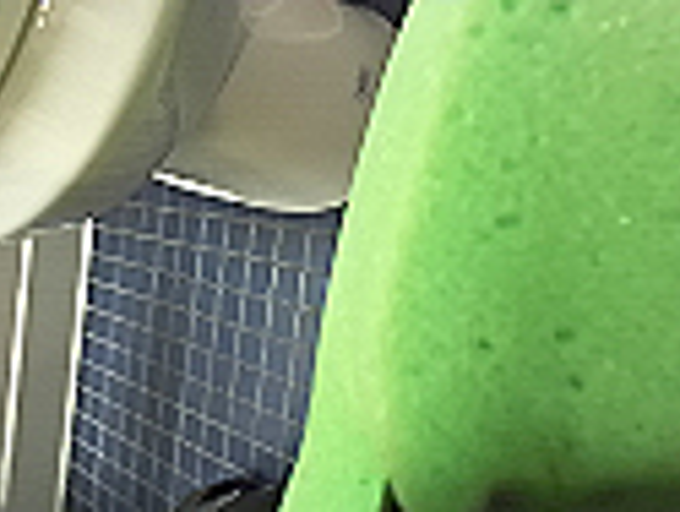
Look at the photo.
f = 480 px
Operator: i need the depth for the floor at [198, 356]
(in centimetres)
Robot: ~74.1 centimetres.
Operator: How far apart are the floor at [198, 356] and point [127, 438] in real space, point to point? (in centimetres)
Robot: ~23.8 centimetres.
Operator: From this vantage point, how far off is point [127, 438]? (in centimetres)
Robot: ~83.3 centimetres.
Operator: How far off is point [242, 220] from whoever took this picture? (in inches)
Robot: ~27.4 inches.
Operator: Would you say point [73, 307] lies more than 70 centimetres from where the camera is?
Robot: Yes.
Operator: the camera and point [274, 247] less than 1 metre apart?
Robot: Yes.
